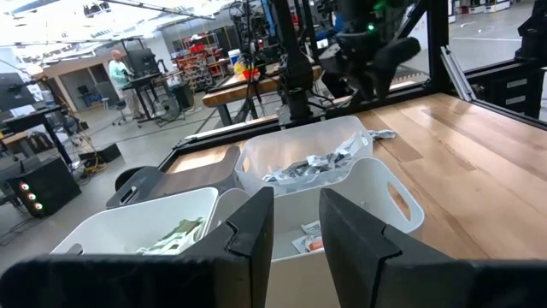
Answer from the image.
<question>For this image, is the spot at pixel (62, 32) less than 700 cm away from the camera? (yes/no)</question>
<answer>Yes</answer>
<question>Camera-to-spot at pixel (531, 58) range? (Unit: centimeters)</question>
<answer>70.7</answer>
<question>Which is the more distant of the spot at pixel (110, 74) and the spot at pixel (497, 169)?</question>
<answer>spot at pixel (110, 74)</answer>
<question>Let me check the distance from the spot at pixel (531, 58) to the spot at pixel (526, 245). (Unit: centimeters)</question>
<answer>69.5</answer>
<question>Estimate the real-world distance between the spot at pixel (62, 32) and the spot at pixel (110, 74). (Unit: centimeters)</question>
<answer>76.6</answer>
